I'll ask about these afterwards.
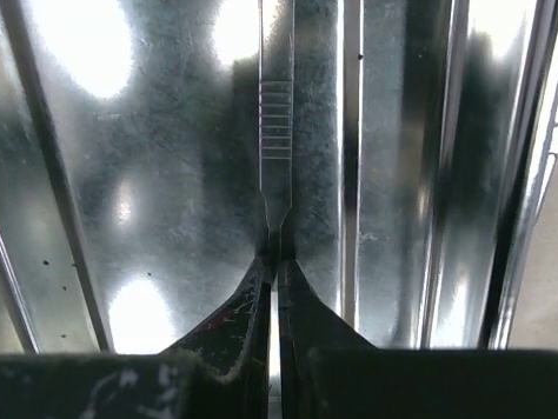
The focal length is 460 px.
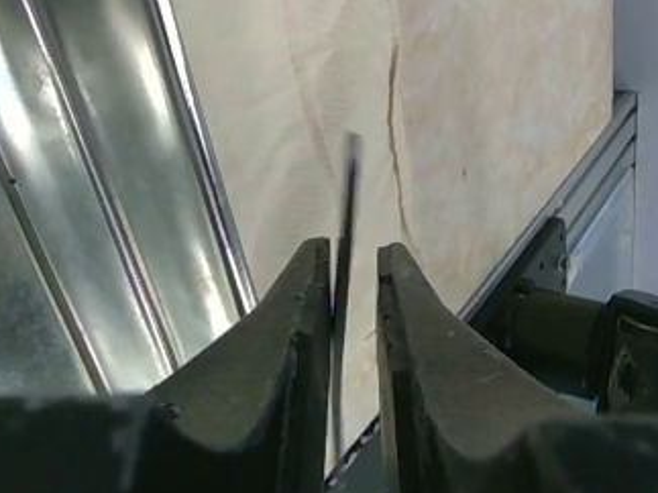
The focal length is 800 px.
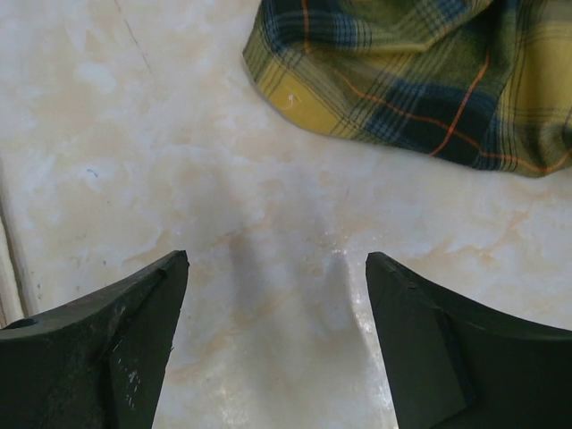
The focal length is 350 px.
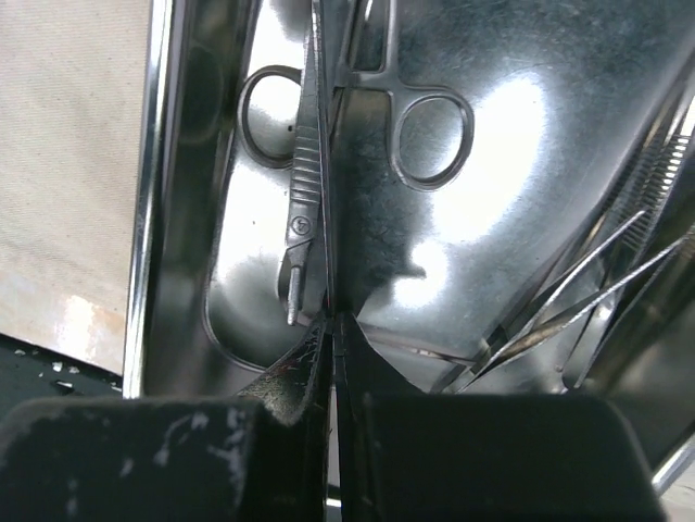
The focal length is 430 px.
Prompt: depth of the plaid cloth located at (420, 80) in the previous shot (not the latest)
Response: About 0.188 m from the camera.

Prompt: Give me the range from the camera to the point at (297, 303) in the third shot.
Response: I'd estimate 0.178 m.

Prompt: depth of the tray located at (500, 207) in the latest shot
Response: The camera is 0.133 m from the tray located at (500, 207) in the latest shot.

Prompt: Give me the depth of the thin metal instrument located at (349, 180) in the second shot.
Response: Around 0.345 m.

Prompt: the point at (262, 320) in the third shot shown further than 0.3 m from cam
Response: No.

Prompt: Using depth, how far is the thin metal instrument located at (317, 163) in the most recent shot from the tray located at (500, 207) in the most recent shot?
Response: Approximately 0.058 m.

